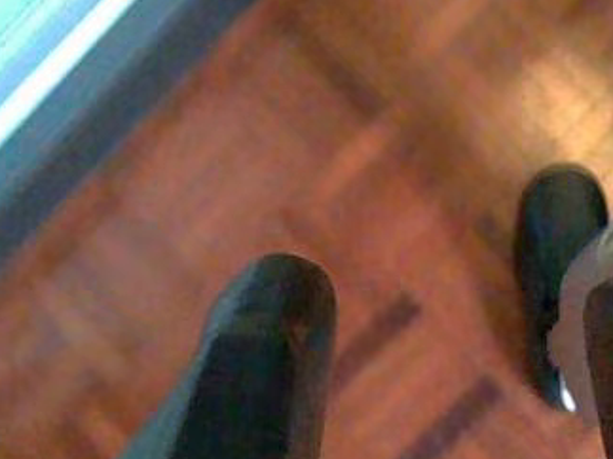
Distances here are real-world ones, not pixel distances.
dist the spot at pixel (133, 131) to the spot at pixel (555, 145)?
357 millimeters
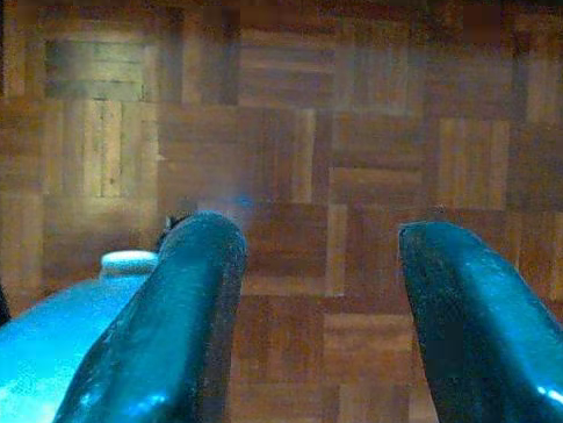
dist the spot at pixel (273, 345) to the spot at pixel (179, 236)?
640 millimeters
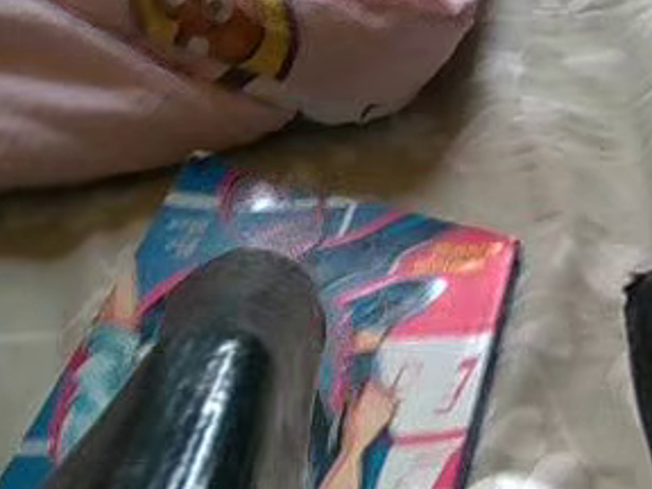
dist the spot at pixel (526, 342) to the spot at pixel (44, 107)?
230 millimeters
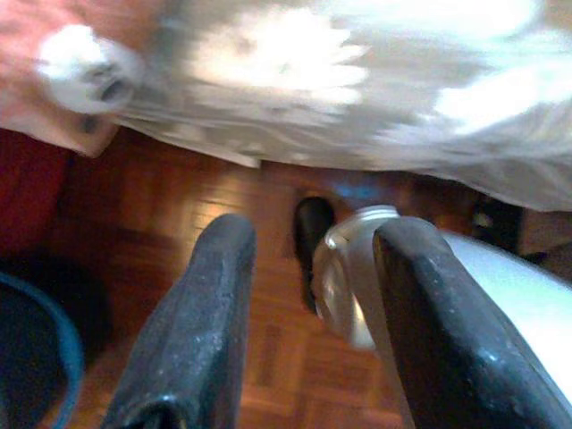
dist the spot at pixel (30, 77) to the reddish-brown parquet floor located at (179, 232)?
501 millimeters
